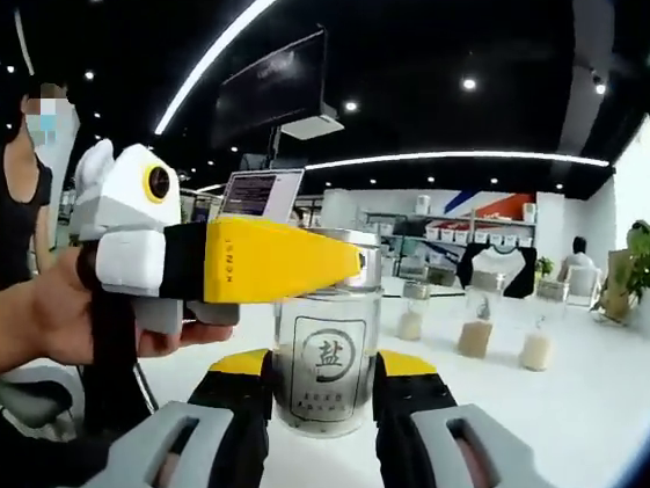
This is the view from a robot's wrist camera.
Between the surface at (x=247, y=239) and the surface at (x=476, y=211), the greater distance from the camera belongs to the surface at (x=476, y=211).
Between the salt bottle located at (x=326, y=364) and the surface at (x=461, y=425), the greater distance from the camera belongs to the salt bottle located at (x=326, y=364).
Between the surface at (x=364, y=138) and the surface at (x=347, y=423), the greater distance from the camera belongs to the surface at (x=364, y=138).
